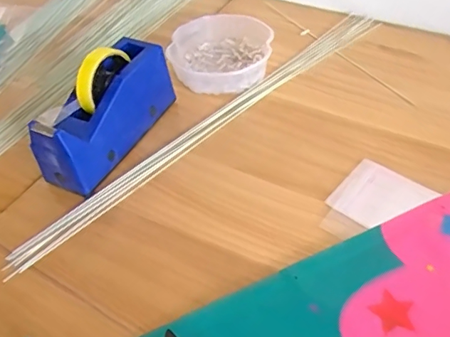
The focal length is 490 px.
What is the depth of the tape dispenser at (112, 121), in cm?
61.8
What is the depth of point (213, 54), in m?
0.74
